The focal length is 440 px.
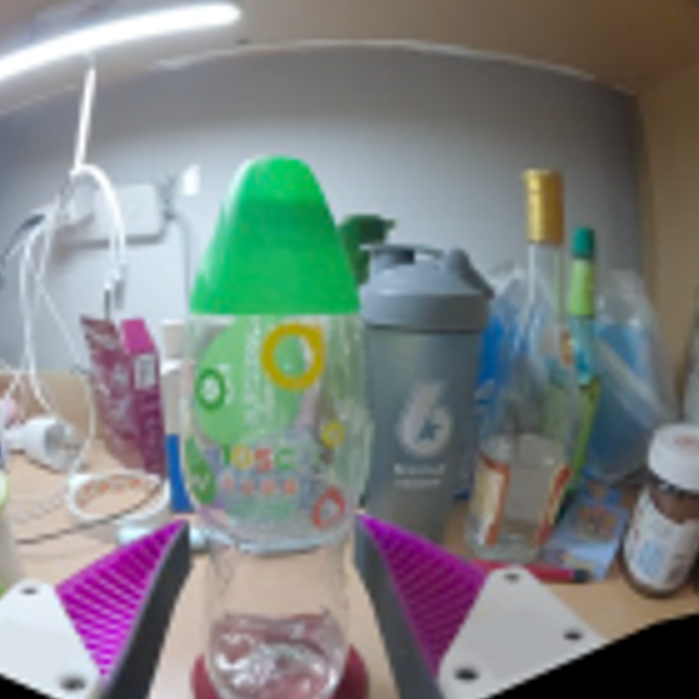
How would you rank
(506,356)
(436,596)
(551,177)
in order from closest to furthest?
(436,596)
(551,177)
(506,356)

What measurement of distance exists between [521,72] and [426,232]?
0.950 feet

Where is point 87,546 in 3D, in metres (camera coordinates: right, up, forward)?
(-0.193, -0.154, 0.265)

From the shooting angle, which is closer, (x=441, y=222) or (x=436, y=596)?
(x=436, y=596)

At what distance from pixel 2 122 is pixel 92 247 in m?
0.325

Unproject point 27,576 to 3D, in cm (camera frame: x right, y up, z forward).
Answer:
(-21.6, -16.3, 21.1)

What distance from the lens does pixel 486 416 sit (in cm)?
30.3

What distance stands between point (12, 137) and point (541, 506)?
862mm

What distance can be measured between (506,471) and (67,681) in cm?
27.4

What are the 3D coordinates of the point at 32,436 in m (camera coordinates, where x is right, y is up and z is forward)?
(-0.337, -0.097, 0.375)

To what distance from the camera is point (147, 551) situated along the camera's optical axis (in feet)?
0.379

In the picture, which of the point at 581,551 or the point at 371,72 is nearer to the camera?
the point at 581,551

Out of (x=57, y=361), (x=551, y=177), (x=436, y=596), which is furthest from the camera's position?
(x=57, y=361)

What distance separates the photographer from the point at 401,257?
0.286m

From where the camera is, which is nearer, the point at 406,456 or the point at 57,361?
the point at 406,456

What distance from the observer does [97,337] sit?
37.9 centimetres

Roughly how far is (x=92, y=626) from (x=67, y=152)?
683 millimetres

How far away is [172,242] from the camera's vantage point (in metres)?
0.554

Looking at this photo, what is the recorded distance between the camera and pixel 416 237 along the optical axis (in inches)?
21.53

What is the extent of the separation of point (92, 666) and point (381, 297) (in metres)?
0.244

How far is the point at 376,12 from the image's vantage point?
0.307m

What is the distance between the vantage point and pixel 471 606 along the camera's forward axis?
0.300 feet

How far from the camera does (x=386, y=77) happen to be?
0.502m
